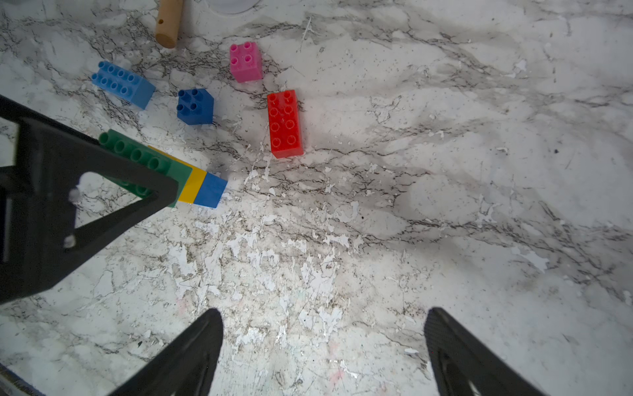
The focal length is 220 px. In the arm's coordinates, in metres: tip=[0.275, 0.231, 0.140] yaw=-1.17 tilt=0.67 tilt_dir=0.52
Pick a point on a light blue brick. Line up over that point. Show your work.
Light blue brick: at (113, 79)
Where the gripper would land: (330, 278)
Offset right in the picture ≈ -0.266 m
Offset up in the picture ≈ 0.213 m
Picture right, in the arm's axes = (cos(yaw), sin(yaw)) = (cos(-1.17), sin(-1.17)) = (0.390, -0.921)
Picture up, in the arm's axes = (-sin(yaw), cos(yaw)) = (0.921, 0.390)
Move = offset right * picture right + offset up * picture up = -0.266 * (0.390, -0.921) + 0.213 * (0.921, 0.390) = (0.092, 0.328) m
Goal = tip + move = (0.275, 0.231) + (0.092, 0.328) = (0.367, 0.559) m
Length of the move = sqrt(0.092^2 + 0.328^2) = 0.341 m
Lined up before the move (within 0.02 m)? 0.341 >= 0.02, so no
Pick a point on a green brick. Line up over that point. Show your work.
Green brick: at (124, 146)
Where the gripper would land: (330, 278)
Offset right in the picture ≈ -0.136 m
Offset up in the picture ≈ 0.090 m
Picture right, in the arm's axes = (cos(yaw), sin(yaw)) = (cos(-1.17), sin(-1.17)) = (0.390, -0.921)
Picture up, in the arm's axes = (-sin(yaw), cos(yaw)) = (0.921, 0.390)
Move = offset right * picture right + offset up * picture up = -0.136 * (0.390, -0.921) + 0.090 * (0.921, 0.390) = (0.030, 0.160) m
Goal = tip + move = (0.275, 0.231) + (0.030, 0.160) = (0.305, 0.391) m
Length of the move = sqrt(0.030^2 + 0.160^2) = 0.163 m
Lined up before the move (within 0.02 m)? 0.163 >= 0.02, so no
